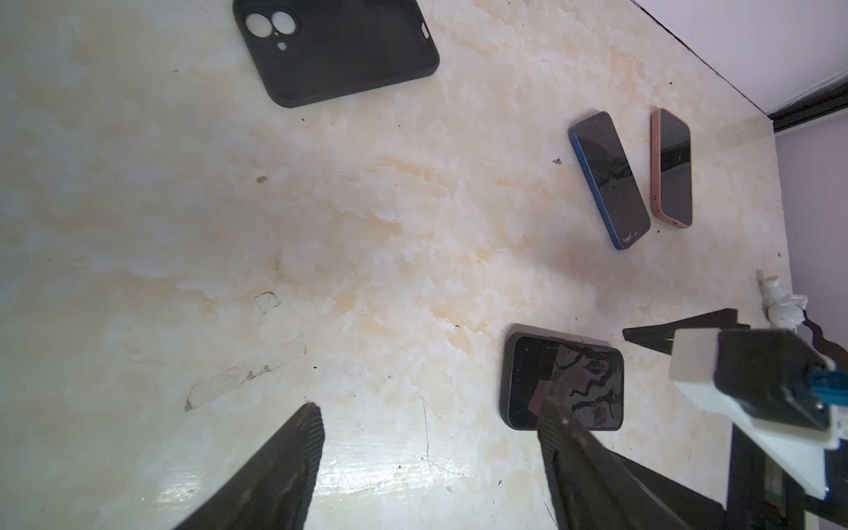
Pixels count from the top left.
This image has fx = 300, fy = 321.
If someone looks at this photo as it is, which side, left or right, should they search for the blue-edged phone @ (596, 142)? right
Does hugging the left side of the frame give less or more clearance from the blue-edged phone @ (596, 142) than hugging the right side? more
